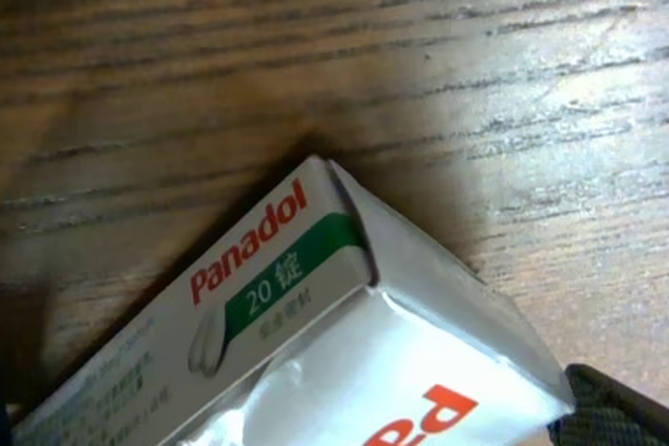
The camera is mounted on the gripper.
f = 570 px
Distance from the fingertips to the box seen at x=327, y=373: three centimetres.
